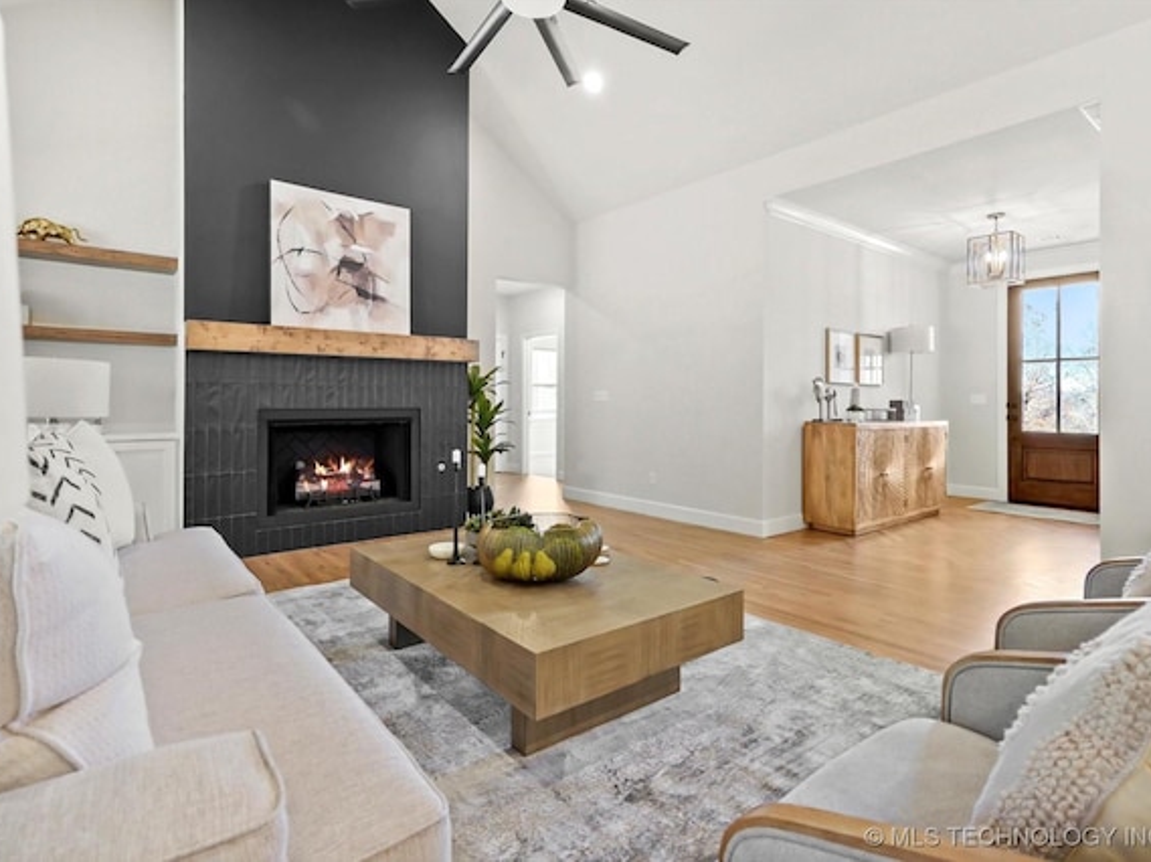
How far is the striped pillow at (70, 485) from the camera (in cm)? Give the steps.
Endpoints: (30, 430), (114, 556)
Physical size ≈ 39.9 cm
Size in pixels = √((114 − 30)² + (556 − 430)²) = 151 px
Focal length ≈ 640 px
Distance from the camera = focal length × physical size / size in pixels = 640 × 39.9 / 151 = 169.1 cm
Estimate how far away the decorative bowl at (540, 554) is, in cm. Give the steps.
Endpoints: (477, 549), (604, 549)
Physical size ≈ 39.4 cm
Size in pixels = 604 − 477 = 127 px
Distance from the camera = focal length × physical size / size in pixels = 640 × 39.4 / 127 = 198.6 cm
